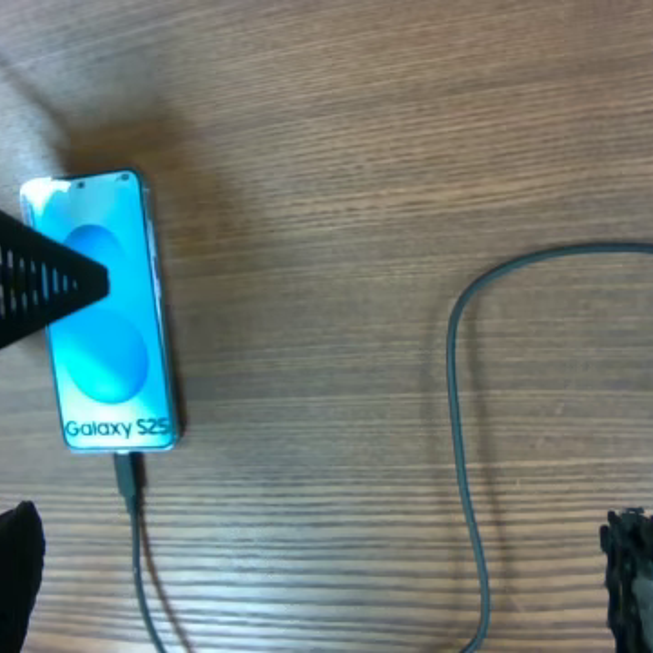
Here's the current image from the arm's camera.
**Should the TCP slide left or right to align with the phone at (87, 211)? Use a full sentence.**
To center on the phone at (87, 211), the arm must translate left.

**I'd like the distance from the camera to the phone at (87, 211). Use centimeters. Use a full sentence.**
The camera depth at the phone at (87, 211) is 30.1 centimetres.

